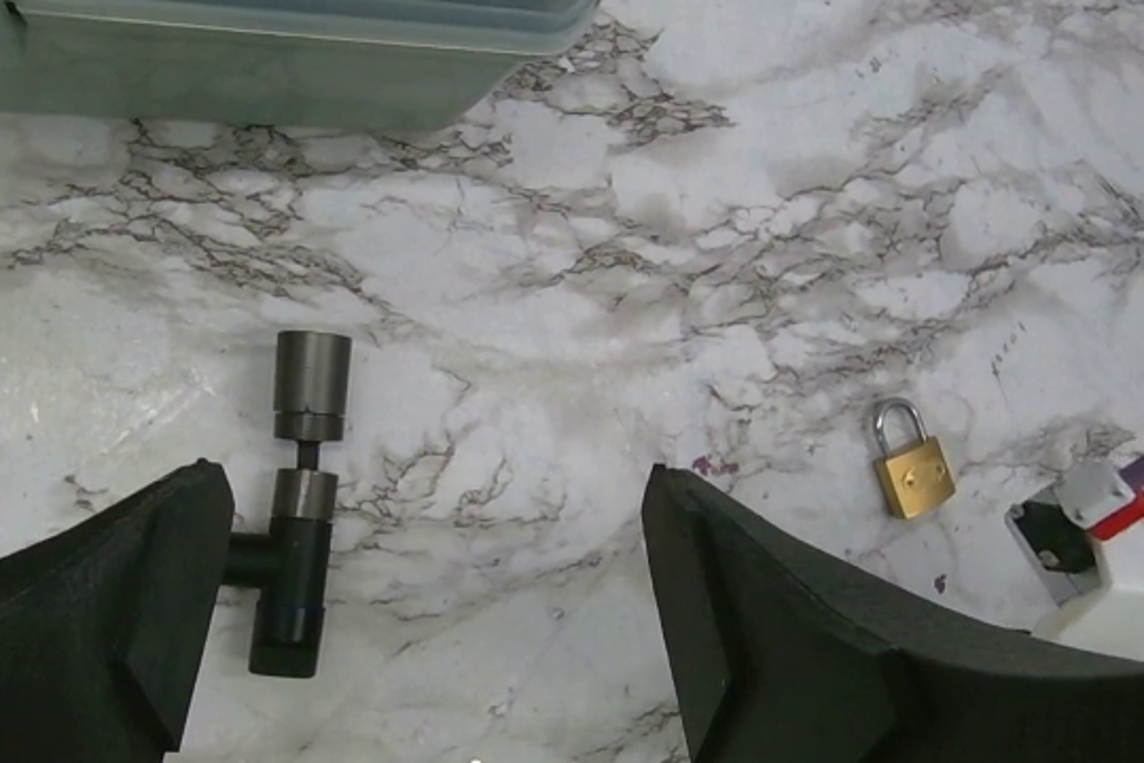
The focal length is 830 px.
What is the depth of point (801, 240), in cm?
41.9
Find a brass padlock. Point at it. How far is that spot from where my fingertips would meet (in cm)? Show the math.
Where the fingertips would meet: pixel (435, 486), depth ≈ 14.9 cm
Brass padlock: pixel (916, 475), depth ≈ 41.1 cm
Ahead = object depth − fingertip depth = 41.1 − 14.9 = 26.2 cm
Right of the fingertips ≈ 22.7 cm
Down from the fingertips ≈ 2.8 cm
Distance = √(ahead² + right² + down²) = √(26.2² + 22.7² + 2.8²) = 34.8 cm
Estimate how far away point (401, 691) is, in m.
0.333
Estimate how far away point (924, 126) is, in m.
0.454
